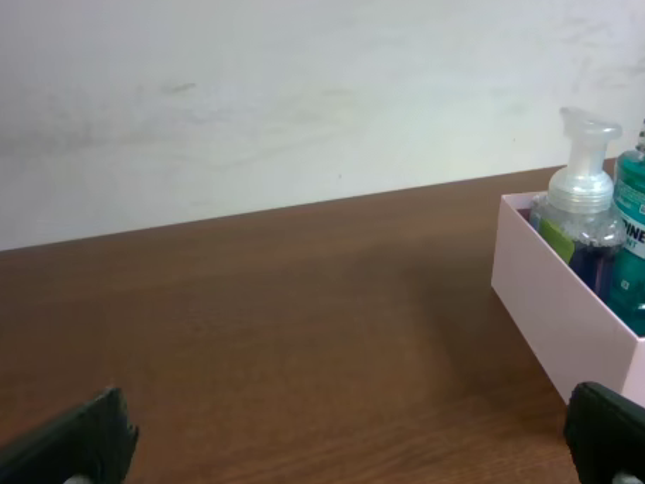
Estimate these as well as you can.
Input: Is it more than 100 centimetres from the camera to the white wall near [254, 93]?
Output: no
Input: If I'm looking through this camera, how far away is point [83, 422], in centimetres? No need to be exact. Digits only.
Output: 8
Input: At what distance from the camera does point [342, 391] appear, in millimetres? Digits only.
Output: 331
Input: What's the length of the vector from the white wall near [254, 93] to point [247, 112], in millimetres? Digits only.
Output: 24
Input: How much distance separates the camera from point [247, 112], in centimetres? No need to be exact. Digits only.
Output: 57
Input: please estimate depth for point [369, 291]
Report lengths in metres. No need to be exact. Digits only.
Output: 0.44
